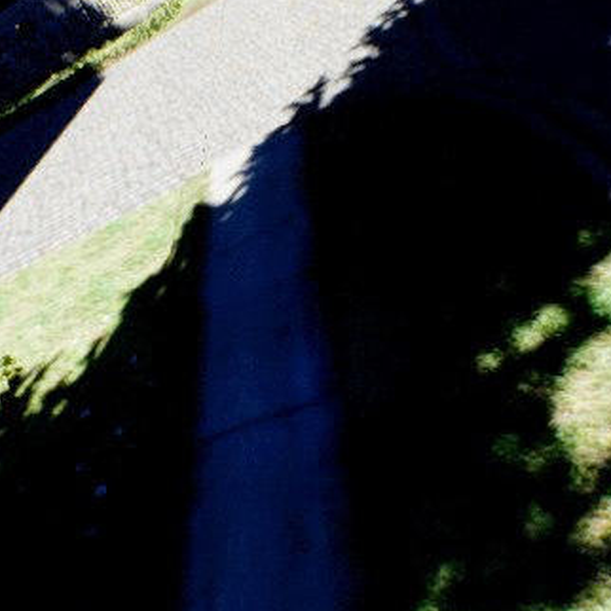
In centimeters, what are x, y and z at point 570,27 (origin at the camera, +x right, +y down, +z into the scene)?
(245, -265, 595)

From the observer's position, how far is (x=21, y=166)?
511 inches

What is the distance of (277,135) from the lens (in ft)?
23.6

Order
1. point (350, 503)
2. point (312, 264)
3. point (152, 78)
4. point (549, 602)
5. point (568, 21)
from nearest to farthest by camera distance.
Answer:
point (549, 602) → point (350, 503) → point (312, 264) → point (568, 21) → point (152, 78)

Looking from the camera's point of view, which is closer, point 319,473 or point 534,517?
point 534,517

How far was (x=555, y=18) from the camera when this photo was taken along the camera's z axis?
245 inches

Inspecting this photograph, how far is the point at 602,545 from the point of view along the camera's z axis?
2.77m

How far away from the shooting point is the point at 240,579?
11.1ft

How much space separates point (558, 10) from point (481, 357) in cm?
444

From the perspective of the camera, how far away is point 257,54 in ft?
33.2

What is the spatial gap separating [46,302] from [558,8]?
6.56 m

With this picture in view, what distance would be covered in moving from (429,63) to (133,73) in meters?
9.65

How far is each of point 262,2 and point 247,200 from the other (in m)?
8.07

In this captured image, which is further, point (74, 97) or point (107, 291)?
point (74, 97)

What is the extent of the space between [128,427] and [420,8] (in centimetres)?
658

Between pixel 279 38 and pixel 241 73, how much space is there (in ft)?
3.01

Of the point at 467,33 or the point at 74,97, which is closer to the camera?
the point at 467,33

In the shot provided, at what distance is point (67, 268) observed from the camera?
770cm

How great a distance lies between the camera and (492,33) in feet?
21.7

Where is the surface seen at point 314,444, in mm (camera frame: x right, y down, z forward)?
(24, 828, 3778)

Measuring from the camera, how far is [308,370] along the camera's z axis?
423cm

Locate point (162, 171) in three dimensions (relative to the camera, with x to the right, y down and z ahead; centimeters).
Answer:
(-210, -196, 847)

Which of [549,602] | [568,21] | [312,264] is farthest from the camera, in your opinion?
[568,21]
